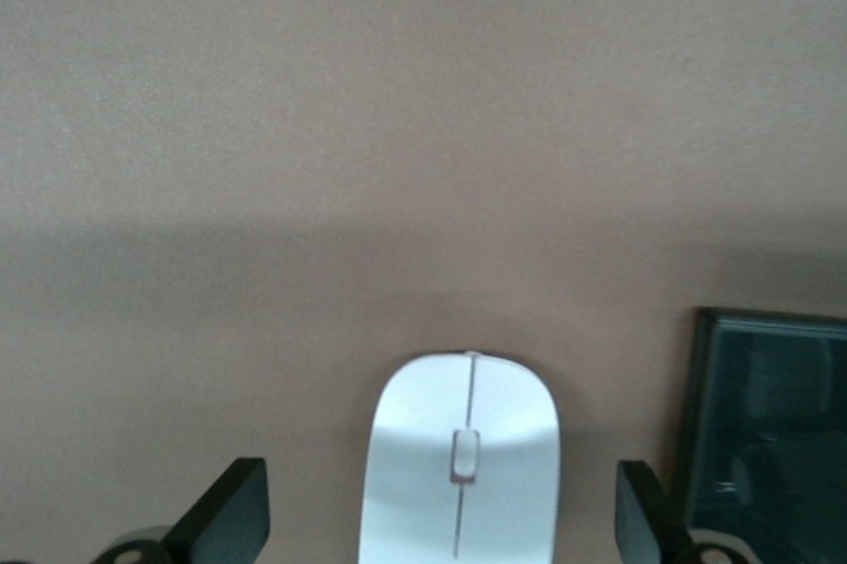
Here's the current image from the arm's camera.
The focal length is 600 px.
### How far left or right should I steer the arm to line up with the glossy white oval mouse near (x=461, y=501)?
right: 5 mm

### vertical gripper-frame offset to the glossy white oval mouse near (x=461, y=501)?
down: 3 mm

